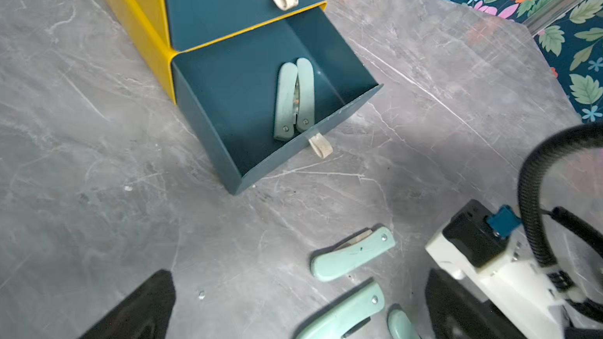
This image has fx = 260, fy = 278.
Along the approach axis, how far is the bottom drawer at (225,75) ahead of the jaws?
9.1 in from the fingertips.
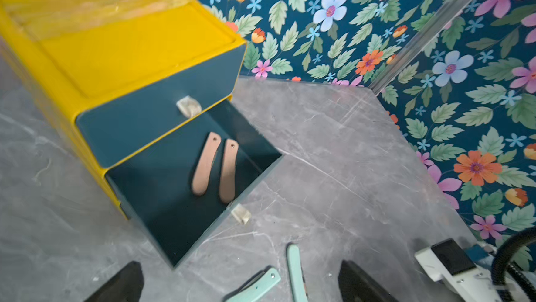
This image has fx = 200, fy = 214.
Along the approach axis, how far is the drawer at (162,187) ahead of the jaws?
6.5 in from the fingertips.
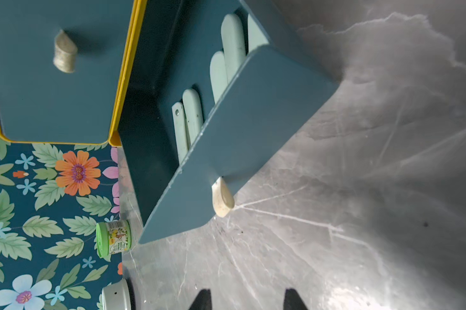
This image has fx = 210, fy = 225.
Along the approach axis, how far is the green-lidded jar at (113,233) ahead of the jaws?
11.0 in from the fingertips.
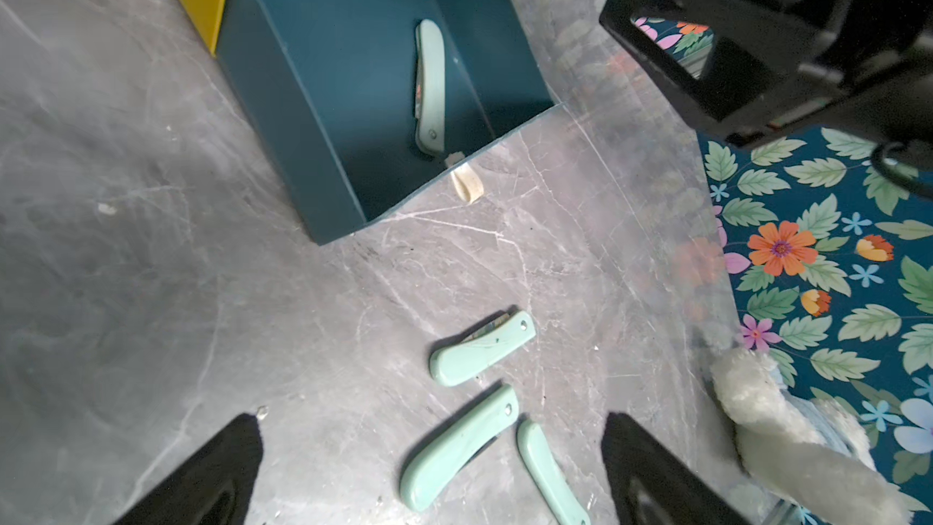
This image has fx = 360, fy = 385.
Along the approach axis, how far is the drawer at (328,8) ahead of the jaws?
7.9 in from the fingertips.
